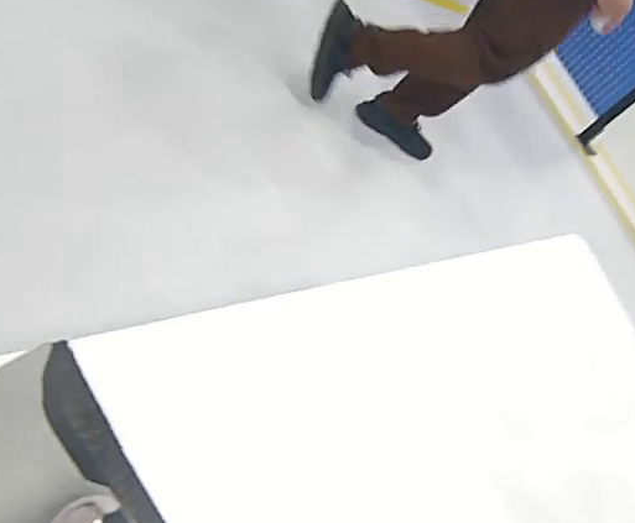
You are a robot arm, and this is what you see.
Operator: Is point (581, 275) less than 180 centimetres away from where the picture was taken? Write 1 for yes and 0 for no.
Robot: 1
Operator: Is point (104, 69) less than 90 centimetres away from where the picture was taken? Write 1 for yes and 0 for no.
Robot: 0
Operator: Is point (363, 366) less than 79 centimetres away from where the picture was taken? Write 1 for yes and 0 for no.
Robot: 1
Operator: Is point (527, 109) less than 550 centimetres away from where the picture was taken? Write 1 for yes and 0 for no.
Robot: 1
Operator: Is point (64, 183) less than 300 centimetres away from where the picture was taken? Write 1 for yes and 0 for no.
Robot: 1
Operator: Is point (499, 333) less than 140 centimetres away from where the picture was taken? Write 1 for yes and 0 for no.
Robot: 1
